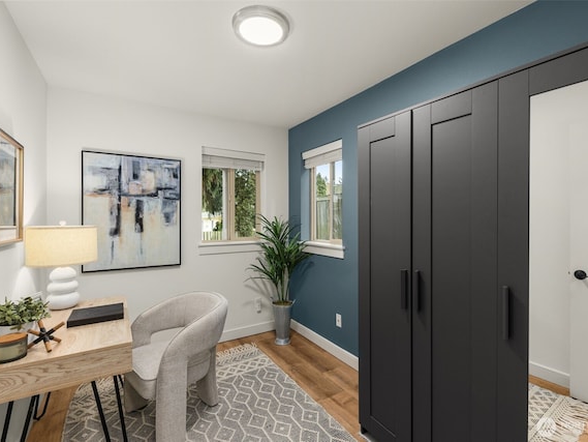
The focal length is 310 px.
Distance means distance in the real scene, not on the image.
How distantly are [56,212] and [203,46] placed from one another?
1.94 m

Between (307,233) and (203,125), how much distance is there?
168cm

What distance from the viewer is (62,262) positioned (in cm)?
195

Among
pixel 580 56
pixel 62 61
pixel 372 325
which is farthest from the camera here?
pixel 62 61

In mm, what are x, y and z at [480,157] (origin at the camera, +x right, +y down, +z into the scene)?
(810, -274, 1320)

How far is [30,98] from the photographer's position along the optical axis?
2.15 metres

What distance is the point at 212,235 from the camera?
11.9 ft

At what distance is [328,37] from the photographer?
1943mm

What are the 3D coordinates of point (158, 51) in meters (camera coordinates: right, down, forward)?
(-0.92, -1.15, 2.11)

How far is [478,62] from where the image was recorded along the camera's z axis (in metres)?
1.88

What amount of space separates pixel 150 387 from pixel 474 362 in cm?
173

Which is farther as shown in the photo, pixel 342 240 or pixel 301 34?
pixel 342 240

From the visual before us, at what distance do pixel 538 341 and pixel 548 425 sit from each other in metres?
0.30

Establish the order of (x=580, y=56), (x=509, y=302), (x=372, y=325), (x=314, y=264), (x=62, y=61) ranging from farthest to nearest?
(x=314, y=264), (x=62, y=61), (x=372, y=325), (x=509, y=302), (x=580, y=56)

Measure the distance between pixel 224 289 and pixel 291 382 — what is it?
135 cm

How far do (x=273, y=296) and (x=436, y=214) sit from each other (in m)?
2.73

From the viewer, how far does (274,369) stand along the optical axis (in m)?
2.85

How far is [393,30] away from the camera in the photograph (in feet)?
6.14

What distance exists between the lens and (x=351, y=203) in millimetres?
2920

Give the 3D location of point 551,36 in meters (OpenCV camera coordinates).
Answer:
(1.33, -0.95, 1.56)

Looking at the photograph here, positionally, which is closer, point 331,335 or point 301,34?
point 301,34

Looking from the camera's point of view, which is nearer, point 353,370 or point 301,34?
point 301,34

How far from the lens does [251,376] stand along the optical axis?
272cm
